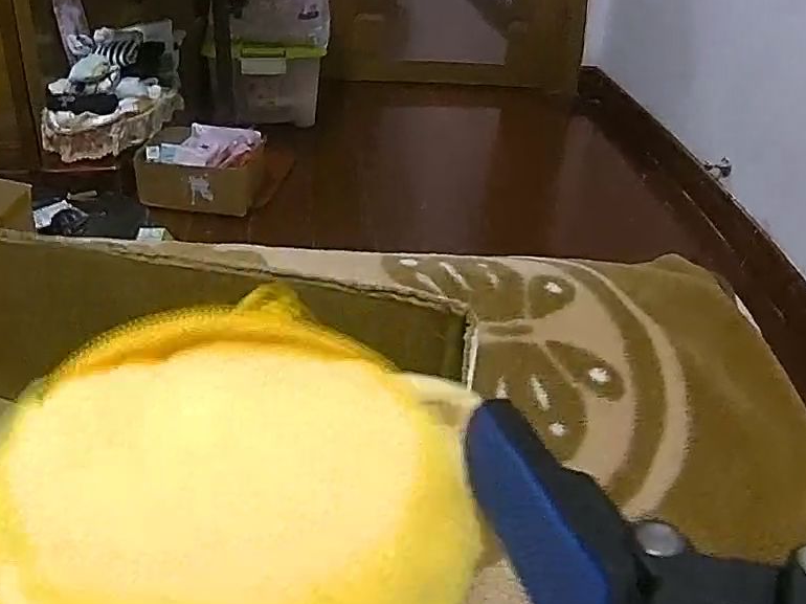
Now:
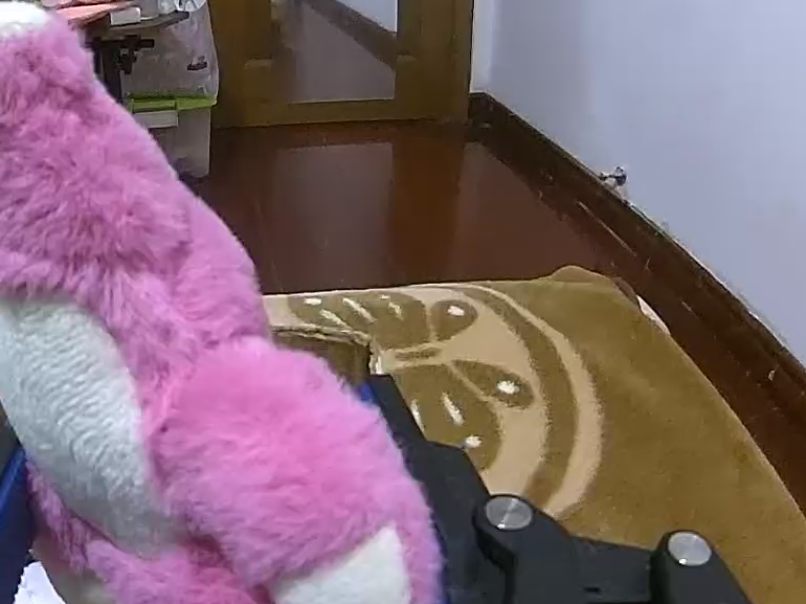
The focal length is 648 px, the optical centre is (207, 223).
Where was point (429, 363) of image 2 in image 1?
[521, 341]
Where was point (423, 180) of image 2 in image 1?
[528, 150]
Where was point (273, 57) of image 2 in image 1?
[385, 12]
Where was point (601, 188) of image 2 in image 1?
[705, 178]
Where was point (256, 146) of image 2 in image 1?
[363, 100]
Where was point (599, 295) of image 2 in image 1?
[699, 289]
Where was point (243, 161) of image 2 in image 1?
[348, 114]
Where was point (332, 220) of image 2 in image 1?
[434, 182]
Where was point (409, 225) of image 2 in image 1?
[510, 194]
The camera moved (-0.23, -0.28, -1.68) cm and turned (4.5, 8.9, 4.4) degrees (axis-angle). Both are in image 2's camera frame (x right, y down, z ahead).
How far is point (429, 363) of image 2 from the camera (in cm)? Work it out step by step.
In image 1: (521, 341)
Lens distortion: too large to triangulate
Depth ≈ 35.9 cm
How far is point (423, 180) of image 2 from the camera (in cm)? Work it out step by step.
In image 1: (528, 150)
Lens distortion: too large to triangulate
Depth ≈ 169.7 cm
